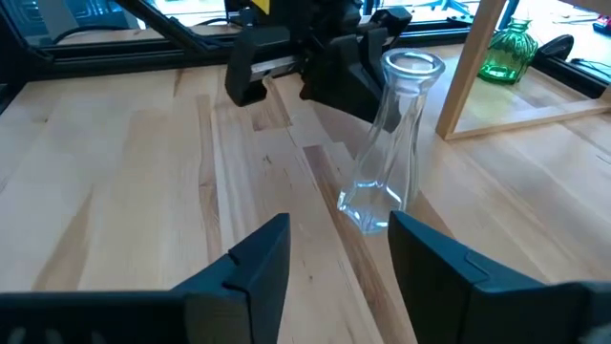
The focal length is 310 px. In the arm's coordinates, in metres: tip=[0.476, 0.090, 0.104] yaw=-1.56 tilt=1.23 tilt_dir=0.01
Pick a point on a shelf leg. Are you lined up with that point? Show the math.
Shelf leg: at (473, 67)
Going straight down, the gripper lands: below the image
Offset right in the image ~ 0.136 m
Offset up in the image ~ 0.206 m
Image right, in the arm's axes = (cos(yaw), sin(yaw)) = (cos(-1.56), sin(-1.56)) = (0.011, -1.000)
Image up, in the arm's axes = (-sin(yaw), cos(yaw)) = (1.000, 0.011)
Move = offset right * image right + offset up * image up = 0.136 * (0.011, -1.000) + 0.206 * (1.000, 0.011) = (0.207, -0.134) m
Goal = tip + move = (0.476, 0.090) + (0.207, -0.134) = (0.683, -0.044) m
Length of the move = sqrt(0.207**2 + (-0.134)**2) = 0.247 m
Lined up (within 0.02 m)? 0.247 >= 0.02, so no
